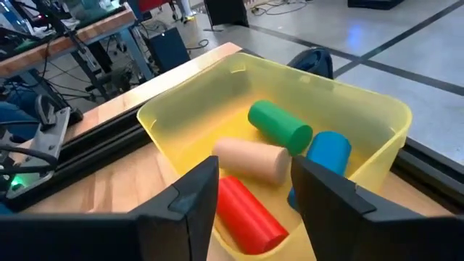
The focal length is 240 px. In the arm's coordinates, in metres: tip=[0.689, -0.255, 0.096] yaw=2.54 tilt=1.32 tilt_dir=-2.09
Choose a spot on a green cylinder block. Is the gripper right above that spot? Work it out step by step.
Green cylinder block: at (281, 125)
Where the gripper would land: (276, 230)
Offset right in the image ~ 0.021 m
Offset up in the image ~ 0.088 m
Image right, in the arm's axes = (cos(yaw), sin(yaw)) = (cos(2.54), sin(2.54)) = (-0.824, 0.566)
Image up, in the arm's axes = (-sin(yaw), cos(yaw)) = (-0.566, -0.824)
Move = offset right * image right + offset up * image up = 0.021 * (-0.824, 0.566) + 0.088 * (-0.566, -0.824) = (-0.067, -0.061) m
Goal = tip + move = (0.689, -0.255) + (-0.067, -0.061) = (0.622, -0.316) m
Distance to move = sqrt((-0.067)**2 + (-0.061)**2) = 0.091 m
Lined up (within 0.02 m)? 0.091 >= 0.02, so no
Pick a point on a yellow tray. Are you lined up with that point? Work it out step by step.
Yellow tray: at (391, 116)
Where the gripper would land: (276, 230)
Offset right in the image ~ 0.082 m
Offset up in the image ~ 0.037 m
Image right, in the arm's axes = (cos(yaw), sin(yaw)) = (cos(2.54), sin(2.54)) = (-0.824, 0.566)
Image up, in the arm's axes = (-sin(yaw), cos(yaw)) = (-0.566, -0.824)
Move = offset right * image right + offset up * image up = 0.082 * (-0.824, 0.566) + 0.037 * (-0.566, -0.824) = (-0.089, 0.016) m
Goal = tip + move = (0.689, -0.255) + (-0.089, 0.016) = (0.600, -0.239) m
Distance to move = sqrt((-0.089)**2 + 0.016**2) = 0.090 m
Lined up (within 0.02 m)? 0.090 >= 0.02, so no
